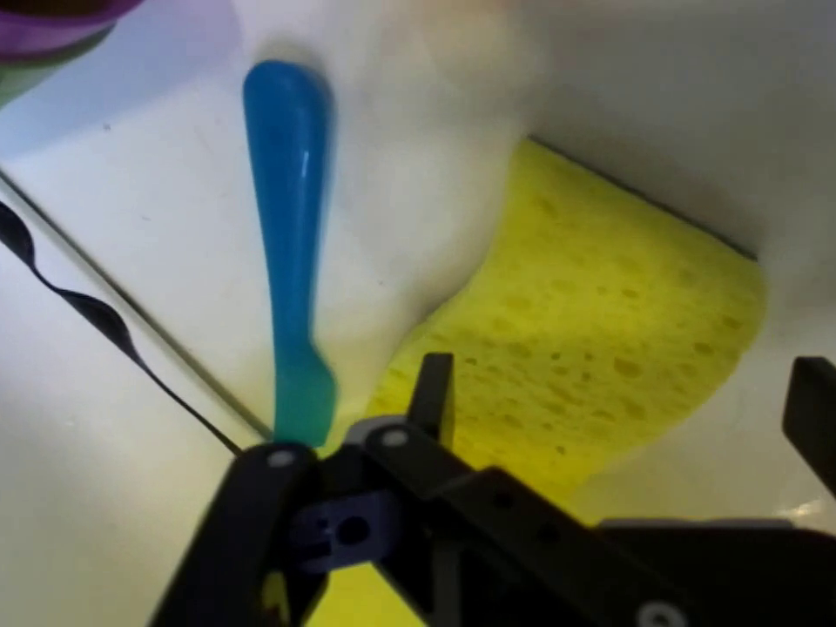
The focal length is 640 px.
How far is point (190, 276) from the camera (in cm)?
21.2
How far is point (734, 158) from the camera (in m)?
0.15
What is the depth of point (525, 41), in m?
0.15
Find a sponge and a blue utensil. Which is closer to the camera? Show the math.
Sponge: pixel (589, 321), depth ≈ 16.2 cm
Blue utensil: pixel (287, 245), depth ≈ 19.3 cm
Depths: 16.2 < 19.3
Closer: sponge
